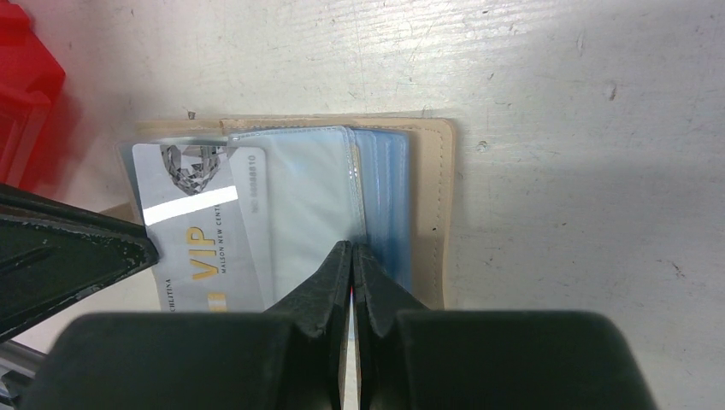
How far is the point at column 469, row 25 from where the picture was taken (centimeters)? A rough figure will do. approx. 11 centimeters
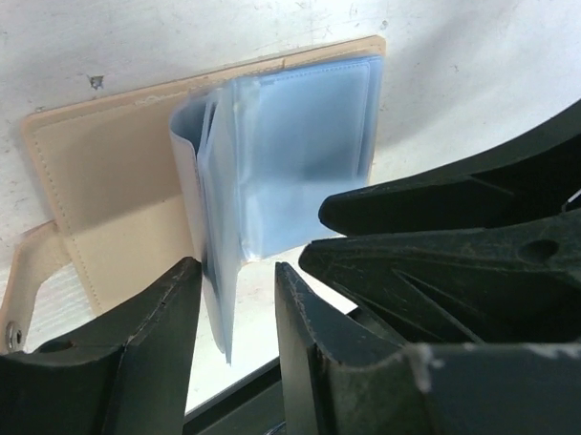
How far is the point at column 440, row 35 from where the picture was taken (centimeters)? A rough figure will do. approx. 22 centimeters
